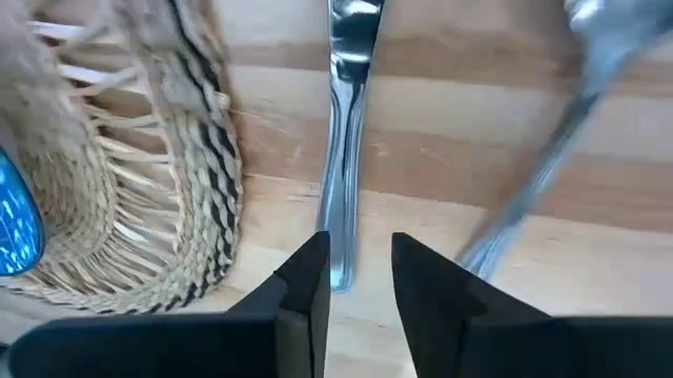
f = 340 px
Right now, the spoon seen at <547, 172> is 0.06 metres from the gripper tips.
